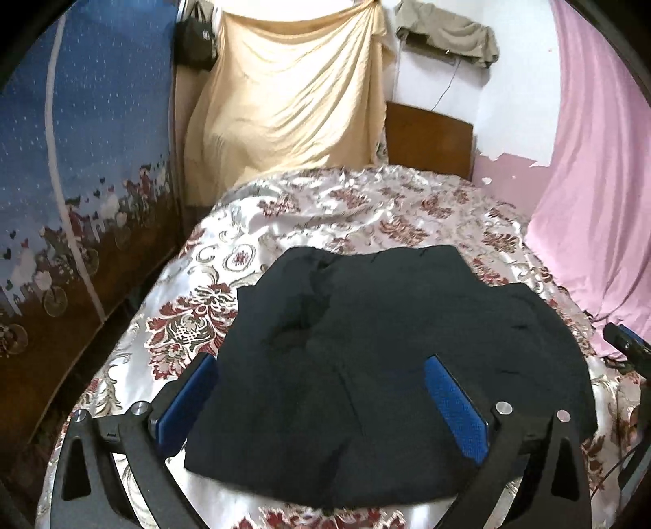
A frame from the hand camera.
- Is the dark garment @ (383, 350) out past 10 cm from the camera?
[A] Yes
[B] No
- A
- Tell me if the spot at (173, 226) is farther away than the flowered bedspread @ (326, 208).
[A] Yes
[B] No
- A
- Quick sanity check: the spot at (368, 184) more than 49 cm out from the camera?
[A] Yes
[B] No
- A
- The spot at (412, 113): less than 90 cm from camera?
[A] Yes
[B] No
- B
- Compare the depth of the spot at (383, 486) and the spot at (168, 288). Which is farther?
[A] the spot at (383, 486)
[B] the spot at (168, 288)
- B
- Need depth of the spot at (296, 140) from the camera.
[A] 65.0 cm
[B] 116.4 cm
- B
